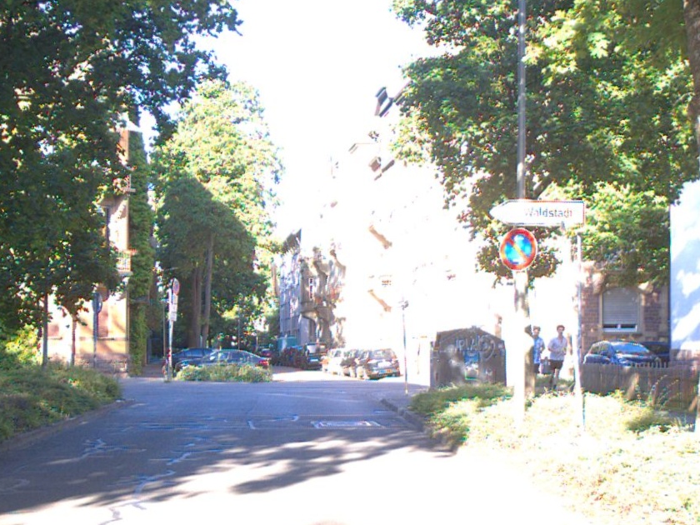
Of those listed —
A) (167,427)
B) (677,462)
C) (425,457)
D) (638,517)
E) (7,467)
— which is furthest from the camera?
(167,427)

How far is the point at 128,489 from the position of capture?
48.2 feet

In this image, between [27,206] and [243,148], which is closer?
[27,206]

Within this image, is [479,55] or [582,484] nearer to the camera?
[582,484]

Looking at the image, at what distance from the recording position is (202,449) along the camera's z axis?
20.4 meters

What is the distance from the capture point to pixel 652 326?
6109 centimetres

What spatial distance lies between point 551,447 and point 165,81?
11987 millimetres

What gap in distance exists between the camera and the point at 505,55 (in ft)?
78.9

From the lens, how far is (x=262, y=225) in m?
79.7

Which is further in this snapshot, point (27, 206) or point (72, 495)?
point (27, 206)

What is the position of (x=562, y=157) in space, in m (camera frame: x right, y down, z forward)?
(3.40, -1.59, 21.71)

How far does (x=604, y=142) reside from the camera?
2159cm

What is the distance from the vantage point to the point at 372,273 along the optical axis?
76.8 meters

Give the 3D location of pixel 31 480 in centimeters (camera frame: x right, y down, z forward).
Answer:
(-385, 251, 1605)

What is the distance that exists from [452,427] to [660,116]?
20.7ft

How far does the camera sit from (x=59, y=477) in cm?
1636

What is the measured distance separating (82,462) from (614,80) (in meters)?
11.1

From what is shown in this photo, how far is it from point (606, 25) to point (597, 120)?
8.65m

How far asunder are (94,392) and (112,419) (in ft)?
8.18

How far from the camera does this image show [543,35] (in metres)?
13.0

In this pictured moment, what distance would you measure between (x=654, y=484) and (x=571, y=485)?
247 centimetres

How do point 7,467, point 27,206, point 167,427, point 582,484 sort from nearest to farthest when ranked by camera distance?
1. point 582,484
2. point 7,467
3. point 27,206
4. point 167,427

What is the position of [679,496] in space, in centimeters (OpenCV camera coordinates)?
(265, 179, 1079)
